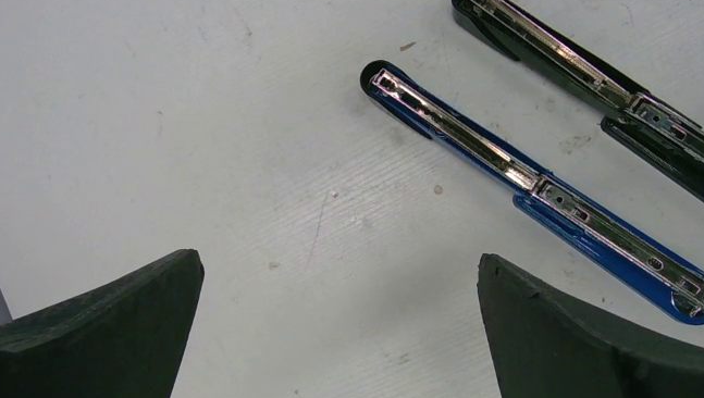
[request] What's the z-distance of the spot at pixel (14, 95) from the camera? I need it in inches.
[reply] The spot at pixel (14, 95) sits about 16in away.
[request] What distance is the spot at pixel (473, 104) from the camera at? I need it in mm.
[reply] Close to 346mm.
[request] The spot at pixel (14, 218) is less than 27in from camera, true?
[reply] Yes
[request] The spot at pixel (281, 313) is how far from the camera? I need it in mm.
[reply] I'd say 362mm.
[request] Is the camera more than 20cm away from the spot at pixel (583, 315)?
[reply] No
